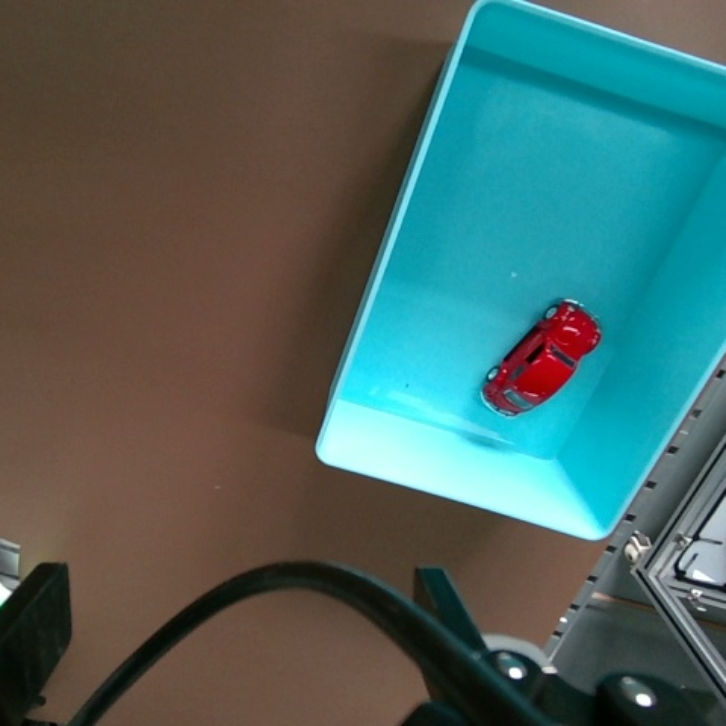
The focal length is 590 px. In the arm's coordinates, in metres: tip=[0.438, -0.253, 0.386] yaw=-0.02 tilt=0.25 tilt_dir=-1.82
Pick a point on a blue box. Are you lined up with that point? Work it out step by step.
Blue box: pixel (589, 162)
Spot straight below the gripper: (246, 578)
Gap right in the image ≈ 0.216 m
Gap up in the image ≈ 0.099 m
Image right, in the arm's axes = (cos(yaw), sin(yaw)) = (cos(-0.02), sin(-0.02)) = (1.000, -0.020)
Image up, in the arm's axes = (-sin(yaw), cos(yaw)) = (0.020, 1.000)
Move = gap right × image right + gap up × image up = 0.216 × (1.000, -0.020) + 0.099 × (0.020, 1.000) = (0.218, 0.095) m
New position = tip + move = (0.438, -0.253) + (0.218, 0.095) = (0.656, -0.158) m
Length of the move = √(0.218² + 0.095²) = 0.238 m
Lined up (within 0.02 m)? 0.238 ≥ 0.02, so no
